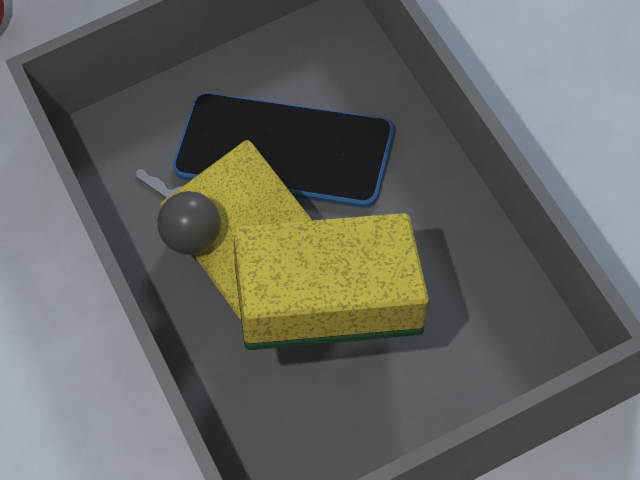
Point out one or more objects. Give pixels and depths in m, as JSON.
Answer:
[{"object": "phone", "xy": [291, 146], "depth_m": 0.939}, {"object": "ball", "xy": [189, 222], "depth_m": 0.838}]

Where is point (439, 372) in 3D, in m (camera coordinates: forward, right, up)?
(0.858, 0.075, -0.083)

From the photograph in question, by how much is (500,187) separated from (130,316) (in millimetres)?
254

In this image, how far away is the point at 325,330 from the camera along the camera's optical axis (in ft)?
2.61

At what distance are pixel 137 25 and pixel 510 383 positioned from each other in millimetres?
350

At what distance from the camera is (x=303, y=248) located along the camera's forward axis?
809 mm

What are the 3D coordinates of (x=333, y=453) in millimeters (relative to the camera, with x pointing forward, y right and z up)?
(839, 8, -131)

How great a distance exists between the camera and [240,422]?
855 millimetres

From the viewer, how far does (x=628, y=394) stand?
83.3 centimetres

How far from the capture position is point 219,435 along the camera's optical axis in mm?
852

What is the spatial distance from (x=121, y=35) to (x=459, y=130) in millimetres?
240

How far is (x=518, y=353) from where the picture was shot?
85.9 cm

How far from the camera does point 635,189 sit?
0.91 meters

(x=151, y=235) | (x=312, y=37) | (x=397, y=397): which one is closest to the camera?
(x=397, y=397)

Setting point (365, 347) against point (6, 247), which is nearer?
point (365, 347)

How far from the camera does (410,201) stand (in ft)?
3.01

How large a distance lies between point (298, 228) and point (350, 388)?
0.11m

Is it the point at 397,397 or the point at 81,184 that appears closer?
the point at 397,397
